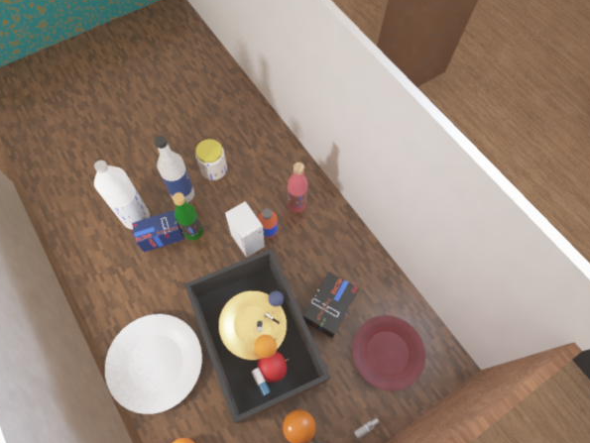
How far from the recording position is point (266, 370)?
1172mm

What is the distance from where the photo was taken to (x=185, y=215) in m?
1.264

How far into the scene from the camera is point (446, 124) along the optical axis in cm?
87.6

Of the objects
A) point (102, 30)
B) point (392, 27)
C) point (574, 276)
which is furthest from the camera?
point (392, 27)

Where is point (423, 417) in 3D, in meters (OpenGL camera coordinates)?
(0.332, -0.506, -1.162)

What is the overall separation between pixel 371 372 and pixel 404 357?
0.344 ft

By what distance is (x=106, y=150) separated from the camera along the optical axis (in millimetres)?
1539

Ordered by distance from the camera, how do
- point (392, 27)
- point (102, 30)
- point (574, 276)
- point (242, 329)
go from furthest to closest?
point (392, 27) > point (102, 30) > point (242, 329) > point (574, 276)

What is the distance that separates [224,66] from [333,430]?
4.291 feet

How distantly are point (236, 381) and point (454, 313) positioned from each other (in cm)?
62.4

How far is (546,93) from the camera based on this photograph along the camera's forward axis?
2.494m

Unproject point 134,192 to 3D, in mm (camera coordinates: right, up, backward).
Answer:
(-463, 83, -1288)

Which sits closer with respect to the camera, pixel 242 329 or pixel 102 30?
pixel 242 329

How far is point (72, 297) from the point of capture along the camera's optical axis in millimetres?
1948

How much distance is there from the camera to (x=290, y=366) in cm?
125.1

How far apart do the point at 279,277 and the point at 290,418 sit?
1.200ft

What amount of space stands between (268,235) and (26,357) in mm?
775

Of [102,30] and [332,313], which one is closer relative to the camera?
[332,313]

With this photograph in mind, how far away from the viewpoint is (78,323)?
1.902m

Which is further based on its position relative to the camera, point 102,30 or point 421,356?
point 102,30

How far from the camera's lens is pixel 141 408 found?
1178mm

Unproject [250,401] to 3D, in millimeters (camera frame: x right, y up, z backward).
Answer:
(-121, -488, -1209)

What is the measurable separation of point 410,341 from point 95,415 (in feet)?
3.546
